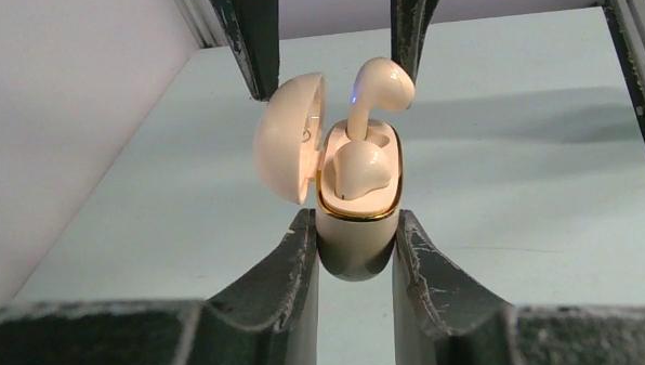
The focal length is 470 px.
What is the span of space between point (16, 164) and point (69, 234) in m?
0.106

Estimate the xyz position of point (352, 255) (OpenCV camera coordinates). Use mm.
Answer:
(8, 19, 121)

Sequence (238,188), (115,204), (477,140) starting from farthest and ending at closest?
(115,204) > (238,188) > (477,140)

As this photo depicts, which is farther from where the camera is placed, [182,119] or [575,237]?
[182,119]

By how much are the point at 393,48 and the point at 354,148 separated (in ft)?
0.141

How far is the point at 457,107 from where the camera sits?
0.585 meters

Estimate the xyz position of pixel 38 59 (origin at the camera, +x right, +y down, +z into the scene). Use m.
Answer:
(-0.363, -0.159, 0.626)

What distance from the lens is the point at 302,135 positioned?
11.3 centimetres

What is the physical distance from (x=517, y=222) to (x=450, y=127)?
0.533ft

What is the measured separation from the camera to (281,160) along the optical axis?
11.3 centimetres

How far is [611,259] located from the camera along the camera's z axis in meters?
0.396

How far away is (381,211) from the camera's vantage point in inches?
4.51

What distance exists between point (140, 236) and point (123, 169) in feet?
0.496

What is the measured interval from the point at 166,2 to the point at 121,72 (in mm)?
177

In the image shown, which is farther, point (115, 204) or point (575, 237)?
point (115, 204)

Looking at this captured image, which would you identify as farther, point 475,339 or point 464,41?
point 464,41

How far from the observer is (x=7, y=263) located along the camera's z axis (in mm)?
590

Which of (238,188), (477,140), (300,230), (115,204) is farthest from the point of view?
(115,204)

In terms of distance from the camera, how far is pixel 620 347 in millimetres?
33

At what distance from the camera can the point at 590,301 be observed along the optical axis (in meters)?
0.381

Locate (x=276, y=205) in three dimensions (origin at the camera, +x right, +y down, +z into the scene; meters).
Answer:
(-0.053, 0.026, 0.562)

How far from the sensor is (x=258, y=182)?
0.599 meters

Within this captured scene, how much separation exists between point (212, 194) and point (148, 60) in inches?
12.97
